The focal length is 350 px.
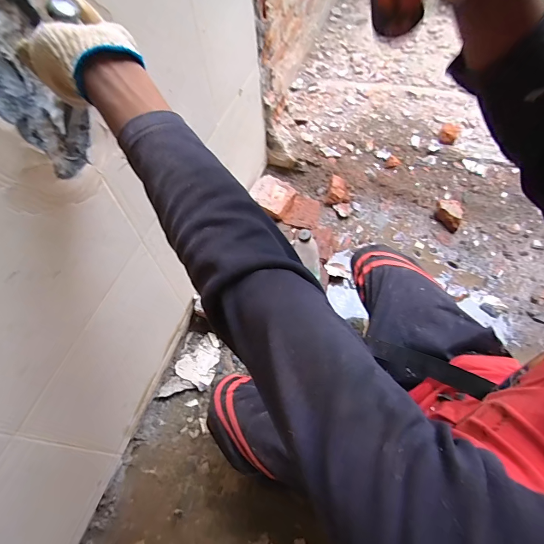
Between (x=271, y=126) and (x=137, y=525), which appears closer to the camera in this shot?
(x=137, y=525)

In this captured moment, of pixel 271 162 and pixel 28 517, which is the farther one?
pixel 271 162

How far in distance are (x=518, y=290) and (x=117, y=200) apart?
959 millimetres

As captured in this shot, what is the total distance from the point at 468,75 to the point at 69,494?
0.82 metres

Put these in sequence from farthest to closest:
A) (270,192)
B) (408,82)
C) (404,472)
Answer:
1. (408,82)
2. (270,192)
3. (404,472)

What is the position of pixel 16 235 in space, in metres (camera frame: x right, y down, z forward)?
(-0.285, -0.041, 0.391)

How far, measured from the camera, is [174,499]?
726mm

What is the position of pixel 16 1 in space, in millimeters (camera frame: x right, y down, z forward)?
(-251, -265, 343)

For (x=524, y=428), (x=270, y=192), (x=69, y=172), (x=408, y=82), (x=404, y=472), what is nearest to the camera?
(x=404, y=472)

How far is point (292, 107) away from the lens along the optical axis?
1.32 meters

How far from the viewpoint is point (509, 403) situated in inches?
9.31

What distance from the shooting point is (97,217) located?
0.50m

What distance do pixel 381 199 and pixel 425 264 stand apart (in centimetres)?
25.4

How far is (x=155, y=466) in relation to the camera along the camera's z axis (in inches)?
29.92

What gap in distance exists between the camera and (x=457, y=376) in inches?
19.37

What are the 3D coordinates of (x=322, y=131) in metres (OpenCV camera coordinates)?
(0.178, -0.490, 1.221)

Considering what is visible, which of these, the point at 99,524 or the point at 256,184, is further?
the point at 256,184

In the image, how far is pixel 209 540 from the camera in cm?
68.3

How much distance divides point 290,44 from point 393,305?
115.9 cm

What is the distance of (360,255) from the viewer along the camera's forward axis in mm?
738

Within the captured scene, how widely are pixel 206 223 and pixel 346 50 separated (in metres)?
1.61

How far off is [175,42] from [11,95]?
0.30 metres

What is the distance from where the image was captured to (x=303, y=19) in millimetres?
1416
